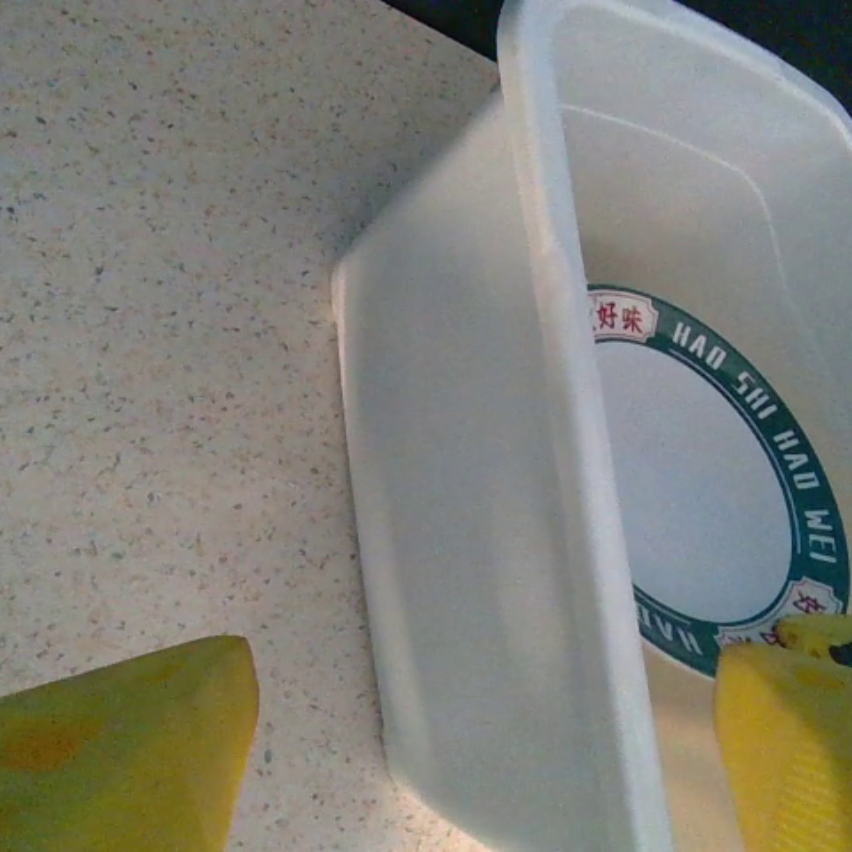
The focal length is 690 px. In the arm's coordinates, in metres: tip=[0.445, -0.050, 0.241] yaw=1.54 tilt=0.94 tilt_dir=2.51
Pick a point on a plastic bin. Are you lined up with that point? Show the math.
Plastic bin: pixel (648, 160)
Where the gripper would land if it went straight down: (131, 629)
Offset right in the image ≈ 0.179 m
Offset up in the image ≈ 0.217 m
Image right, in the arm's axes = (cos(yaw), sin(yaw)) = (cos(1.54), sin(1.54)) = (0.031, 1.000)
Image up, in the arm's axes = (-sin(yaw), cos(yaw)) = (-1.000, 0.031)
Move = offset right * image right + offset up * image up = 0.179 * (0.031, 1.000) + 0.217 * (-1.000, 0.031) = (-0.211, 0.186) m
Target = tip + move = (0.445, -0.050) + (-0.211, 0.186) = (0.234, 0.136) m
Length of the move = sqrt((-0.211)^2 + 0.186^2) = 0.281 m
Lined up (within 0.02 m)? 0.281 >= 0.02, so no
